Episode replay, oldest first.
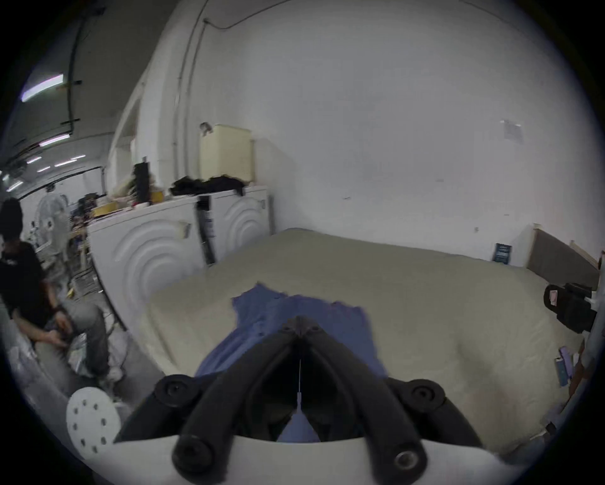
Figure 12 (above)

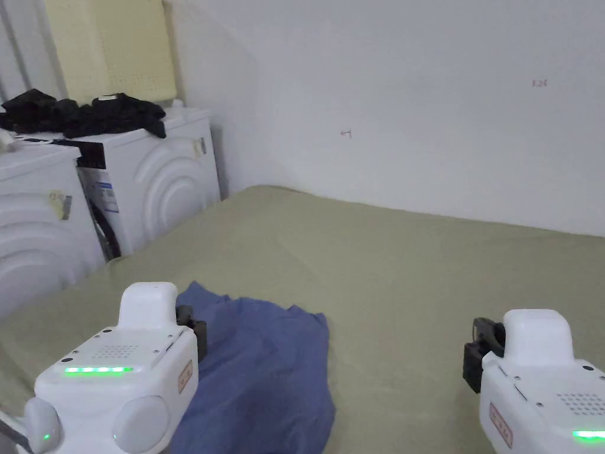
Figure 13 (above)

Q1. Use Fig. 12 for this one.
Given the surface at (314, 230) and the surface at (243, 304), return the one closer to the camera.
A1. The surface at (243, 304) is nearer.

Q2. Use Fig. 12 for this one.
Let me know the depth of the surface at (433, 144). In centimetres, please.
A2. Approximately 83.0 cm.

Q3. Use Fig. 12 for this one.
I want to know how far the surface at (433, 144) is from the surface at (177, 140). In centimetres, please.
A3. Close to 210.1 cm.

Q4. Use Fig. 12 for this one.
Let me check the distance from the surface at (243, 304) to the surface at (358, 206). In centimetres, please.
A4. 98.7 cm or so.

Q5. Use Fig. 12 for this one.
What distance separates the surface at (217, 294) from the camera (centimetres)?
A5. The camera is 59.3 cm from the surface at (217, 294).

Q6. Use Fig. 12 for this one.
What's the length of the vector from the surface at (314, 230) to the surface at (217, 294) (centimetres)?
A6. Roughly 95.7 cm in a straight line.

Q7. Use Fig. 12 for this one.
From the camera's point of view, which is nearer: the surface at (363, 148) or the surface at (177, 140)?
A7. The surface at (363, 148), it seems.

